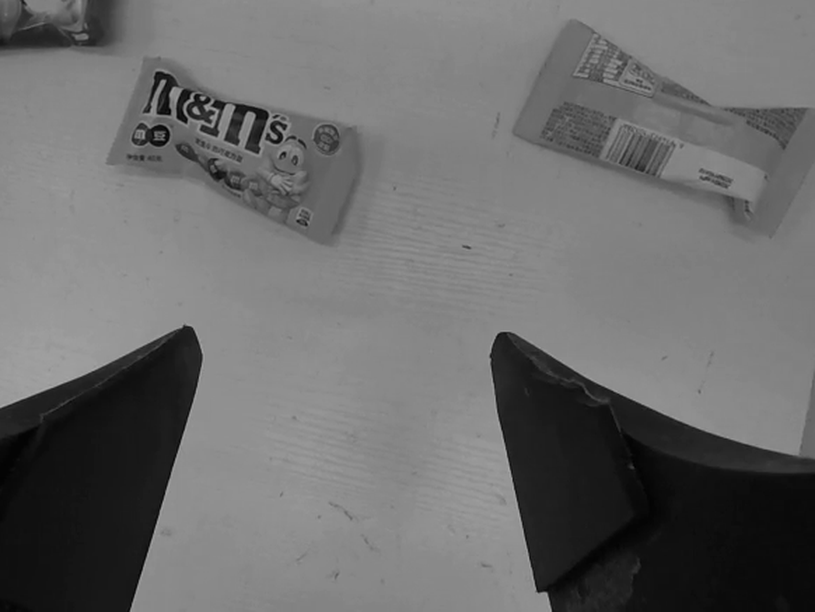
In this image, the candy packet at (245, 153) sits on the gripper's left.
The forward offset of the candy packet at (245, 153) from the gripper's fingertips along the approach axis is 15.7 cm.
